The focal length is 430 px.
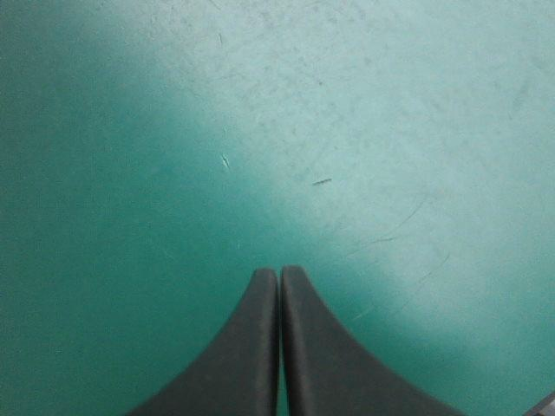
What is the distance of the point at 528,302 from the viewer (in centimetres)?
17.9

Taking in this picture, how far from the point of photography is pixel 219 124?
0.219m

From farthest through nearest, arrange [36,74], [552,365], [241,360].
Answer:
1. [36,74]
2. [552,365]
3. [241,360]

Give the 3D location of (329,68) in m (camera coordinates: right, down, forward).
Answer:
(0.027, -0.059, 0.214)

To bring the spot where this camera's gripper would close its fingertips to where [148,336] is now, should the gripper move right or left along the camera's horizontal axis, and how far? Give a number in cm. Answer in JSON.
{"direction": "left", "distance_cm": 6.1}

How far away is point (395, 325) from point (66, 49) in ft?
0.742

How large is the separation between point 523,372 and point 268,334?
0.475 feet

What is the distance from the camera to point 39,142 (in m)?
0.236

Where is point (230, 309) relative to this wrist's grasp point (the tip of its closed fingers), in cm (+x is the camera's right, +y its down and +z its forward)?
(-2.2, 2.6, 8.0)

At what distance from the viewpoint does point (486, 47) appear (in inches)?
7.96

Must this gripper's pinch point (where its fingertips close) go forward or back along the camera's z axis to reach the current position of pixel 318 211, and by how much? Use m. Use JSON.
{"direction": "forward", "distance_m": 0.081}

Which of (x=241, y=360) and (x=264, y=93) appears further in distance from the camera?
(x=264, y=93)

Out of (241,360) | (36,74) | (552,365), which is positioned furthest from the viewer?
(36,74)

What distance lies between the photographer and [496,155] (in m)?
0.192

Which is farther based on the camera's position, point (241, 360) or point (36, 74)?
point (36, 74)

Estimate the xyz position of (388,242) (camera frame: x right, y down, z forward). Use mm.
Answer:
(51, 25, 193)

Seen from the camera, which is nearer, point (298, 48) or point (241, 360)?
point (241, 360)

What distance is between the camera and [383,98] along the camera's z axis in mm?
206

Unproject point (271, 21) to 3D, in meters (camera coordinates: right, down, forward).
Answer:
(-0.001, -0.087, 0.225)

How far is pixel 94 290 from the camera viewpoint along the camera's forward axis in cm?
21.4

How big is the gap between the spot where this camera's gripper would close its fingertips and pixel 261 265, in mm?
82

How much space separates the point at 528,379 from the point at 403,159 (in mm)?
103

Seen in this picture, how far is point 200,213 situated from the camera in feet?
0.694

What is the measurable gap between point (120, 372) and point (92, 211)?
8.0 centimetres

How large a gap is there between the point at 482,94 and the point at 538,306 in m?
0.095

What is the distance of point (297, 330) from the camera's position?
0.275 ft
